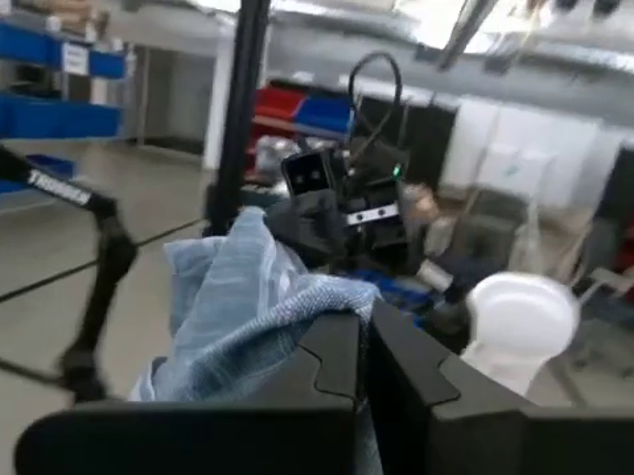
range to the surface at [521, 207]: 4230mm
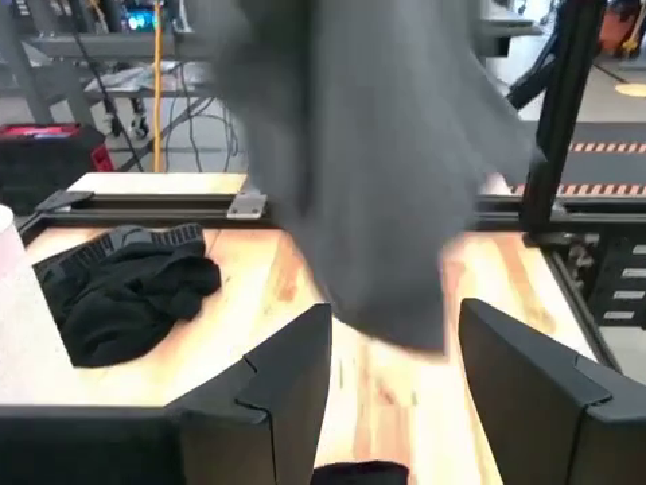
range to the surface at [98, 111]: 2563mm
